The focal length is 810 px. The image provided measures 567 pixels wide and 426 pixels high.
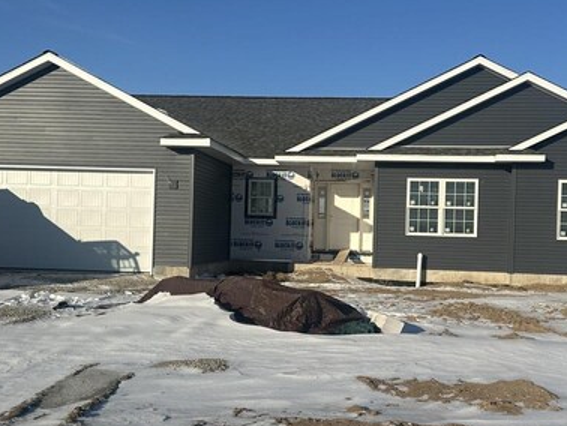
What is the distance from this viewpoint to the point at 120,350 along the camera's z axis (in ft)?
31.9

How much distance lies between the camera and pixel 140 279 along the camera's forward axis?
738 inches

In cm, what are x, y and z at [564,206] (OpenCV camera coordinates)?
(720, -17, 2069)

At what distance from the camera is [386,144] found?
2121cm

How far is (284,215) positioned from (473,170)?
19.5ft

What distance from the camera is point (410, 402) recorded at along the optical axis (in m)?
7.64

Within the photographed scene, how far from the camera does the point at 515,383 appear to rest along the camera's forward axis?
8.23 metres

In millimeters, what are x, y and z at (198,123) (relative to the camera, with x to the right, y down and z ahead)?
(-2837, -2988, 27343)

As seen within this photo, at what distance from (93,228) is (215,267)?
3.64 meters

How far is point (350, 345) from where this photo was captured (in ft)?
33.3

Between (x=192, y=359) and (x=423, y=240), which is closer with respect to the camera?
(x=192, y=359)

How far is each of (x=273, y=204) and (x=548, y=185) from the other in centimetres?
795

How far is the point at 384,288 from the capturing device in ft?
61.8

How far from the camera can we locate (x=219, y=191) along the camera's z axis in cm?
2313

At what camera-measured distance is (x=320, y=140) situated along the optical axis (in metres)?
23.0

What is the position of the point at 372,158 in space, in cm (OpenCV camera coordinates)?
(231, -141, 2097)

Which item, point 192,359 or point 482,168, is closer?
point 192,359

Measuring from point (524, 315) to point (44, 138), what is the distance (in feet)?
41.3

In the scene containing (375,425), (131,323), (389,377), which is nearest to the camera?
(375,425)

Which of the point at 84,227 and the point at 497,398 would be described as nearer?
the point at 497,398

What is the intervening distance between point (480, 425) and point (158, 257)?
14060mm

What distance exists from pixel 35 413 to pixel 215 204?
15.6 m

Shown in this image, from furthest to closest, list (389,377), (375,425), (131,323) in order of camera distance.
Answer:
(131,323)
(389,377)
(375,425)
